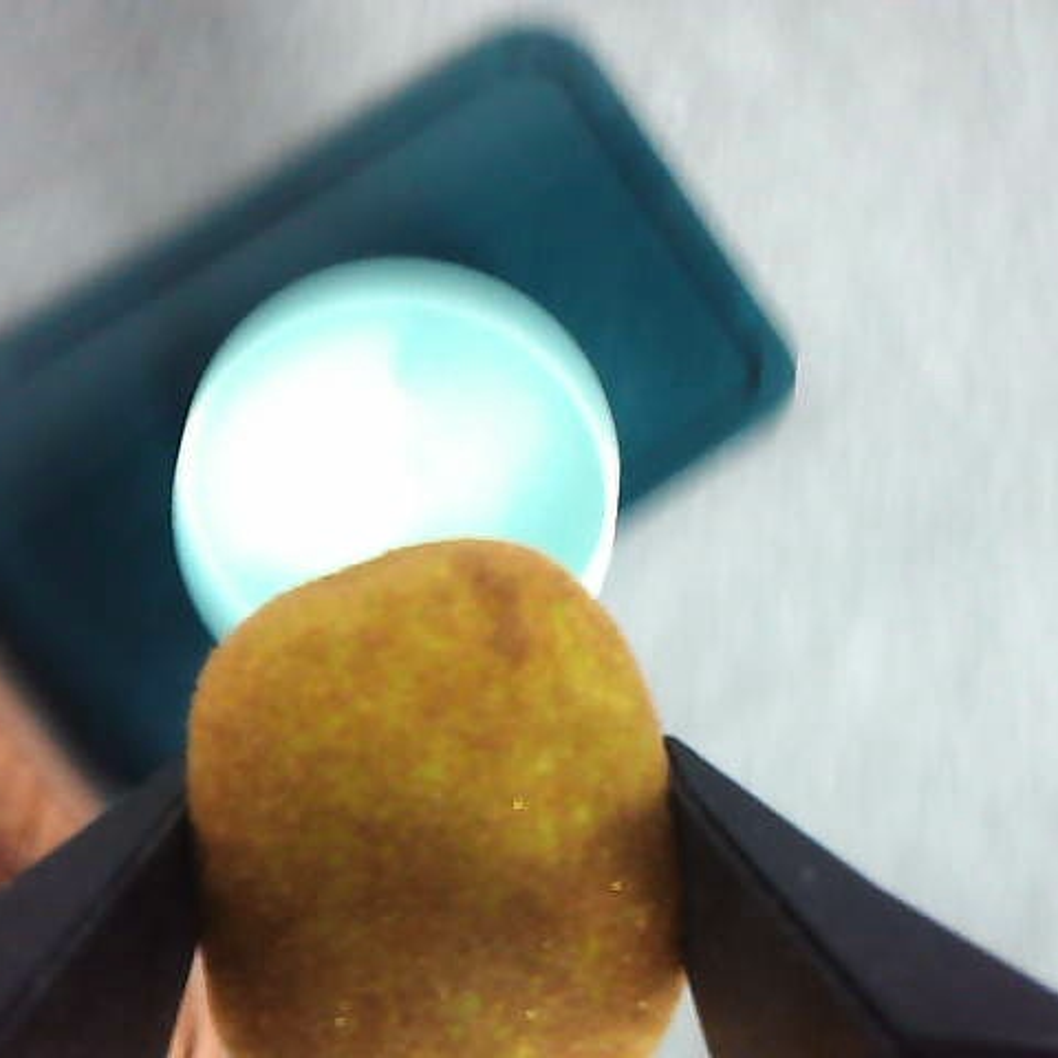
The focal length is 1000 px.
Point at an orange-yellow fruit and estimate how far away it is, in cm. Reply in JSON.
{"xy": [430, 765], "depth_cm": 9.4}
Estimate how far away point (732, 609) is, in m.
0.34
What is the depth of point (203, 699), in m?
0.11
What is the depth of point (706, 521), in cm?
34.1
